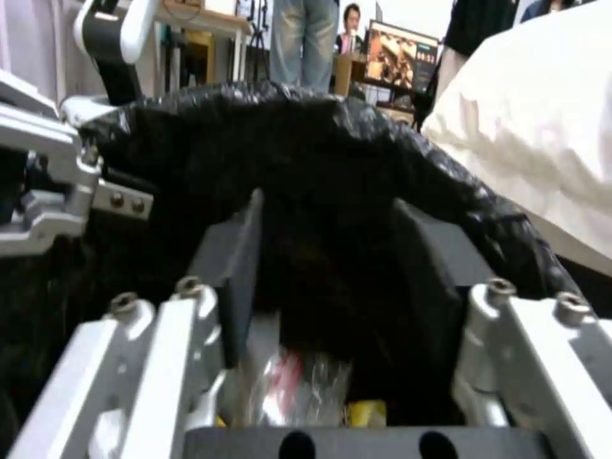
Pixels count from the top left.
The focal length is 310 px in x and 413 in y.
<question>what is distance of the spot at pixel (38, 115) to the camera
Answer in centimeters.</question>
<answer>13.4 centimeters</answer>
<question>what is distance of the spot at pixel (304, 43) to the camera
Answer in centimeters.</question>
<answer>153.2 centimeters</answer>
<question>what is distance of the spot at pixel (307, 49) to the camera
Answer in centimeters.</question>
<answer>153.1 centimeters</answer>
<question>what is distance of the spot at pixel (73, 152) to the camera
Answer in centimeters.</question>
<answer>14.0 centimeters</answer>
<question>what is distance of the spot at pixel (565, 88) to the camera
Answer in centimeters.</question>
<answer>34.6 centimeters</answer>
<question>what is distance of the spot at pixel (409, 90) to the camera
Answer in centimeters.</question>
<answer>219.3 centimeters</answer>
